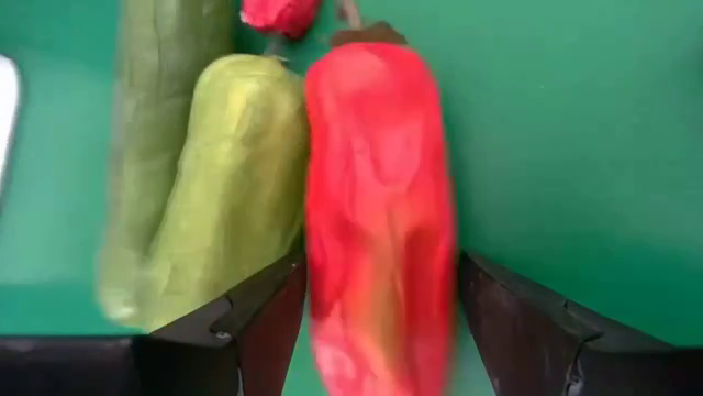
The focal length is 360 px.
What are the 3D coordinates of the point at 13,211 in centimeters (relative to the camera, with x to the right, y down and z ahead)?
(-25.4, 0.8, 26.3)

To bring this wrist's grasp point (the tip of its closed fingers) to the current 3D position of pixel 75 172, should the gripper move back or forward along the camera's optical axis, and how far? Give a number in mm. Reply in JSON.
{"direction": "forward", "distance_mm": 116}

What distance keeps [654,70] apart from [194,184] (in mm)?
134

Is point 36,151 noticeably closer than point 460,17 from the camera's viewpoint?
No

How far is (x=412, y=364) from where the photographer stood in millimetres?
93

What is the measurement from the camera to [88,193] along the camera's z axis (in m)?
0.217

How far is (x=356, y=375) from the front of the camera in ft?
0.309

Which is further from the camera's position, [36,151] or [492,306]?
[36,151]

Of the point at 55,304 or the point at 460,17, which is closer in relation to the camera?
the point at 460,17

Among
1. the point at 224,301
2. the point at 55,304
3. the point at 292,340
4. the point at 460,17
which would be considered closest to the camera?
the point at 224,301

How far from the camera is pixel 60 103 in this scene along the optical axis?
0.236 m

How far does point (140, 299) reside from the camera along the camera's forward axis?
0.118m

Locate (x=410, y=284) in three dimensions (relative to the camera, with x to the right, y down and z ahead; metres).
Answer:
(0.014, 0.021, 0.092)

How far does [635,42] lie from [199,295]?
143mm

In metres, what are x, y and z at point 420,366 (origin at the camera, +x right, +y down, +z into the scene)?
(0.017, 0.044, 0.094)

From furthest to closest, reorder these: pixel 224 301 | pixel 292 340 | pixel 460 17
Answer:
pixel 460 17 → pixel 292 340 → pixel 224 301

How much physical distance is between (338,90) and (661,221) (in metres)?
0.092

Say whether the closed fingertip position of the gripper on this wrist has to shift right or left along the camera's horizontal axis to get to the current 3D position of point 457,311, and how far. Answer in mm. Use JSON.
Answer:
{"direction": "right", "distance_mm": 23}

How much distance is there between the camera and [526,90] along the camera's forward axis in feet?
0.357

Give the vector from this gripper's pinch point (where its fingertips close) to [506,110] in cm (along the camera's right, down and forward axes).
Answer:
(3.8, -4.8, 0.2)

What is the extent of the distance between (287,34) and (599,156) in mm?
116

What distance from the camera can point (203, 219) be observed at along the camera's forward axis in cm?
10.6

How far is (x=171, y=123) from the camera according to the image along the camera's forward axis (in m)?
0.124

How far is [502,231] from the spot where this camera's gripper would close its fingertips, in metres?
0.037

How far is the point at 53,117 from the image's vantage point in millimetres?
240

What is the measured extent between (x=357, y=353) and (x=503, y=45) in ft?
0.336
